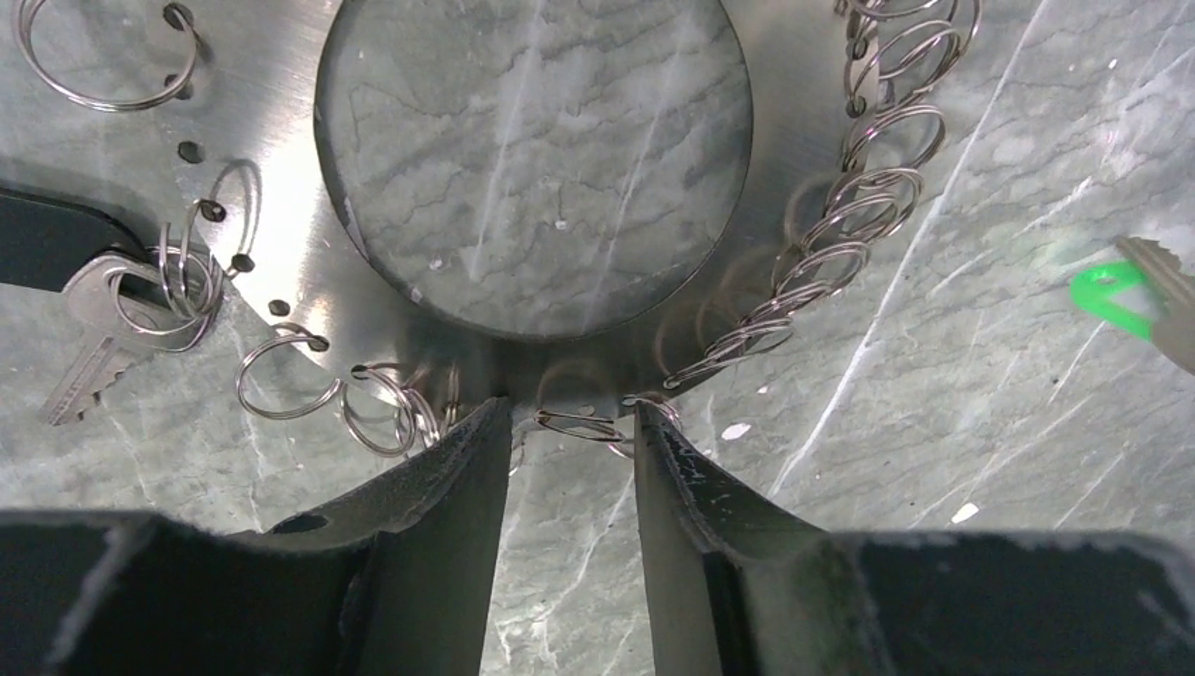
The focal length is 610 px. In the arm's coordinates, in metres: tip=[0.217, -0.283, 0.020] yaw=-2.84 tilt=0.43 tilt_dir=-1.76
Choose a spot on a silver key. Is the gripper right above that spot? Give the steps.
Silver key: pixel (117, 345)
Going straight down, the gripper lands at: (564, 390)
Gap right in the image ≈ -0.098 m
Gap up in the image ≈ 0.022 m
Image right, in the arm's axes = (cos(yaw), sin(yaw)) = (cos(-2.84), sin(-2.84)) = (-0.955, -0.297)
Image up, in the arm's axes = (-sin(yaw), cos(yaw)) = (0.297, -0.955)
Move = gap right × image right + gap up × image up = -0.098 × (-0.955, -0.297) + 0.022 × (0.297, -0.955) = (0.100, 0.008) m
New position = tip + move = (0.217, -0.283) + (0.100, 0.008) = (0.317, -0.275) m
Distance to move = √(0.100² + 0.008²) = 0.100 m
Lined up (within 0.02 m)? 0.100 ≥ 0.02, so no
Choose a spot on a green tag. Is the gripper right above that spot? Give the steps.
Green tag: pixel (1113, 278)
Going straight down, the gripper lands at: (564, 390)
Gap right in the image ≈ 0.145 m
Gap up in the image ≈ 0.026 m
Image right, in the arm's axes = (cos(yaw), sin(yaw)) = (cos(-2.84), sin(-2.84)) = (-0.955, -0.297)
Image up, in the arm's axes = (-sin(yaw), cos(yaw)) = (0.297, -0.955)
Move = gap right × image right + gap up × image up = 0.145 × (-0.955, -0.297) + 0.026 × (0.297, -0.955) = (-0.131, -0.068) m
New position = tip + move = (0.217, -0.283) + (-0.131, -0.068) = (0.086, -0.351) m
Distance to move = √((-0.131)² + (-0.068)²) = 0.148 m
Lined up (within 0.02 m)? 0.148 ≥ 0.02, so no
